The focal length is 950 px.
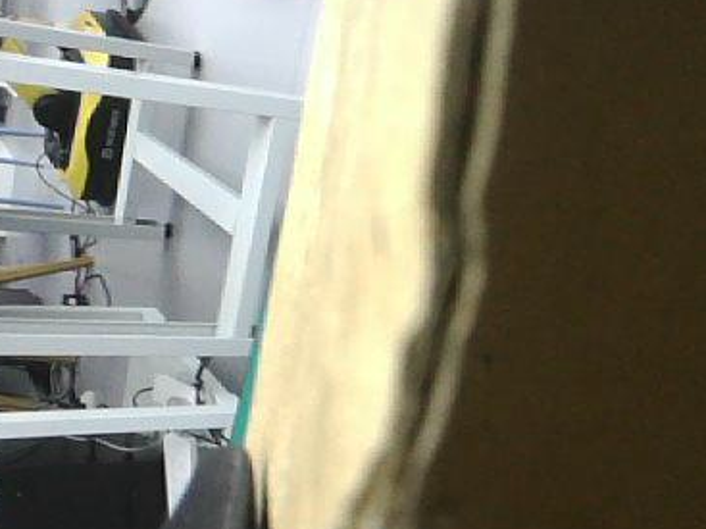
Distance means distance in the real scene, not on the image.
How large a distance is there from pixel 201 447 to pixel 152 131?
48.29 inches

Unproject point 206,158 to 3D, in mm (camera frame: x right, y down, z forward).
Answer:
(-438, -319, 2823)

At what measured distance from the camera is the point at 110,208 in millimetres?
3332

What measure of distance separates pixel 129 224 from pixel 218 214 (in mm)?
860

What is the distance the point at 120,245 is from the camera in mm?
3438

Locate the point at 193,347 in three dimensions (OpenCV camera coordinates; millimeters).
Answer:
(-369, 192, 2174)

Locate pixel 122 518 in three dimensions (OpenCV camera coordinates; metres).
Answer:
(-0.565, 0.624, 2.294)

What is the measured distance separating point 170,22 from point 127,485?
162.2 cm

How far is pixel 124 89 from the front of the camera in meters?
1.855

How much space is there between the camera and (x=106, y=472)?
2.251 metres

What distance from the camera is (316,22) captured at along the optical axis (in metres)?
2.297

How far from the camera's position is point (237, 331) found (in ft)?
7.256

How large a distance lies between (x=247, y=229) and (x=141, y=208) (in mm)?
1187

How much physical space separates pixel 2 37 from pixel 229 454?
10.149 ft

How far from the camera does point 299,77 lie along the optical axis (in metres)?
2.358

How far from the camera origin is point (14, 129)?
14.234ft

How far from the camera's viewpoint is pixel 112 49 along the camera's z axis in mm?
2886
